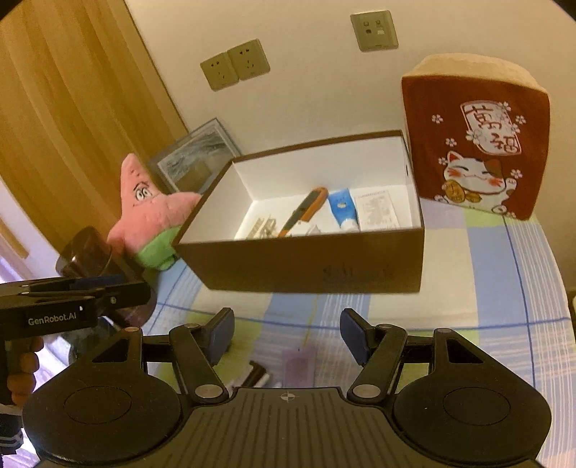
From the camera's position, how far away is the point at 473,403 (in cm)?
4.5

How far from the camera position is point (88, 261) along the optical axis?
35.0 cm

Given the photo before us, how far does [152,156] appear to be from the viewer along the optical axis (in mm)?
591

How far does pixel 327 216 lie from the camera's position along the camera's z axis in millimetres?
485

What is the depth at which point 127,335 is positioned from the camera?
0.257 ft

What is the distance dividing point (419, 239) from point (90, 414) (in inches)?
11.15

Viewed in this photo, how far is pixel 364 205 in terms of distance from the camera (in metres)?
0.417

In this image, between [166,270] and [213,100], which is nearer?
[166,270]

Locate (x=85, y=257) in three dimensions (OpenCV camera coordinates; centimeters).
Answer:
(-32.5, 1.3, 34.5)

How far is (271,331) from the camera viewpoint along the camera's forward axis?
1.191ft

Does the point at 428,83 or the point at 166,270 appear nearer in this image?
the point at 428,83

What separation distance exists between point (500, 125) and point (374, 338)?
1.205 ft

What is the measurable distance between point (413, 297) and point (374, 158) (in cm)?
26.1

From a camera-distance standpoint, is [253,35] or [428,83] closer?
[428,83]

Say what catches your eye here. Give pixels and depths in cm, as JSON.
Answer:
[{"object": "printed paper leaflet", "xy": [378, 211], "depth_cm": 39.6}, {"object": "red lucky-cat cushion", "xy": [475, 143], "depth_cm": 30.0}, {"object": "orange-and-grey utility knife", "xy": [306, 211], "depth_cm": 48.5}, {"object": "blue-and-white tube", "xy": [343, 211], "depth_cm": 45.8}]

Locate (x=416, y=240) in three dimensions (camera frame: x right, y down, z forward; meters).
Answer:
(0.134, -0.009, 0.255)

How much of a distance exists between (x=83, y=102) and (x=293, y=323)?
610mm

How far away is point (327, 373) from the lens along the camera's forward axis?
0.295m
